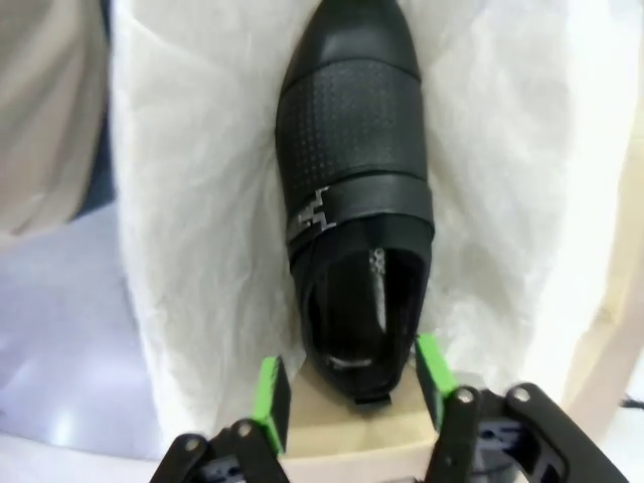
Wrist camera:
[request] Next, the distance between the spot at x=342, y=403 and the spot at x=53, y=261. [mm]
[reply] 1291 millimeters.
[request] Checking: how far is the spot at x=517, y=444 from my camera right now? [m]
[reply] 0.088 meters.
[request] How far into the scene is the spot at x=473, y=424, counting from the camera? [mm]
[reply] 84 millimeters.
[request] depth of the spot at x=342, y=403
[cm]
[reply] 22.2 centimeters.
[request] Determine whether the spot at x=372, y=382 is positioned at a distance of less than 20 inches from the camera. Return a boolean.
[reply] True
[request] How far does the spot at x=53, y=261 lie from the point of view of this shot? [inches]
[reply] 40.9 inches.
